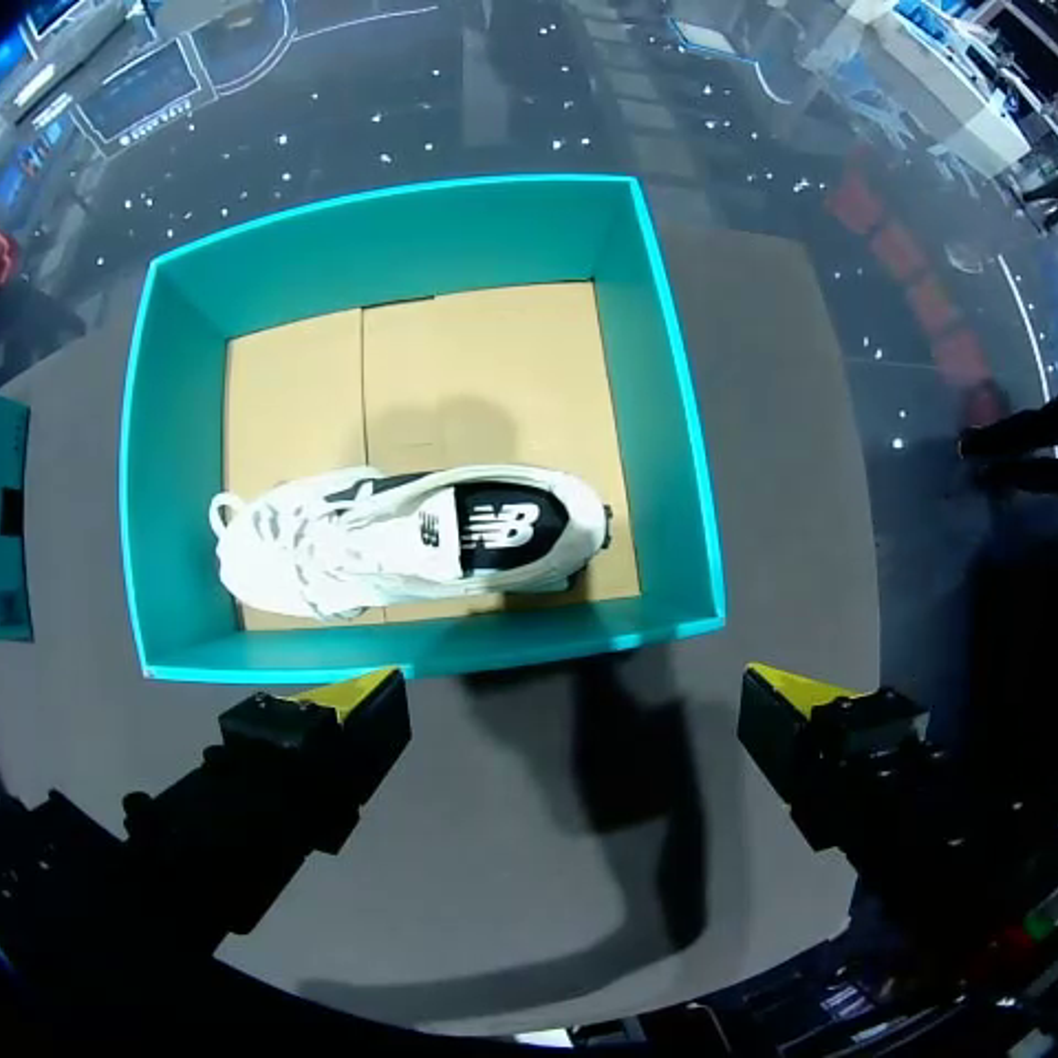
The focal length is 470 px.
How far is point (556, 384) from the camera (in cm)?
38.4
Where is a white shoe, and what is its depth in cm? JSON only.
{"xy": [413, 536], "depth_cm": 26.2}
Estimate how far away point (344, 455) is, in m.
0.351
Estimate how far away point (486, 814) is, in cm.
34.5
